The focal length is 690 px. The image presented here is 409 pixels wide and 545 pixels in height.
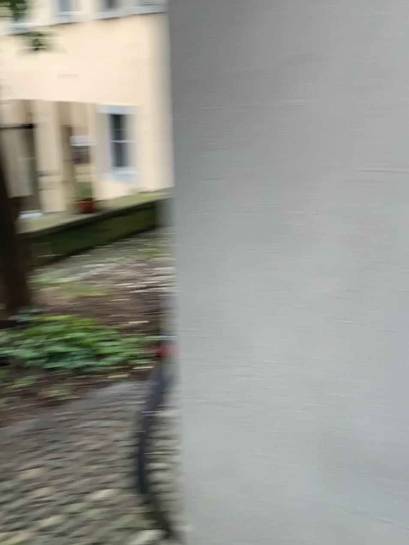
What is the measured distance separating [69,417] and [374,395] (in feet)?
7.61

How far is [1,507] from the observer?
2.77 meters

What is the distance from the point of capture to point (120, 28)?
165 centimetres

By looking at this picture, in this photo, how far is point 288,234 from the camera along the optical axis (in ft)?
5.25

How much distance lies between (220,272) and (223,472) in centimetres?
56

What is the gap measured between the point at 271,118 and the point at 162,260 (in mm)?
483

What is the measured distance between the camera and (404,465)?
1627 millimetres

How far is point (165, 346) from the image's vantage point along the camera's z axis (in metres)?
1.85

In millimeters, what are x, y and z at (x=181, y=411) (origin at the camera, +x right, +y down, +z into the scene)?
(-61, 374, 1889)

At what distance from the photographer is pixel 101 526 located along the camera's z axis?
257cm

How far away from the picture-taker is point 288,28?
57.4 inches

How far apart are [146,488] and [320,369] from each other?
715 millimetres

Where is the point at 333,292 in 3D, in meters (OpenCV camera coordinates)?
(0.29, 0.04, 1.59)

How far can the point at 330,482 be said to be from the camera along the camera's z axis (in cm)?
173

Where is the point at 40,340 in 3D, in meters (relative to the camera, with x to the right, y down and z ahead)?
(-1.09, 0.45, 4.55)

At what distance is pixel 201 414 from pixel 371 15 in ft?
3.55

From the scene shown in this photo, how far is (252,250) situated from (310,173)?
0.24m

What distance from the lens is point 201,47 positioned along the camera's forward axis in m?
1.57
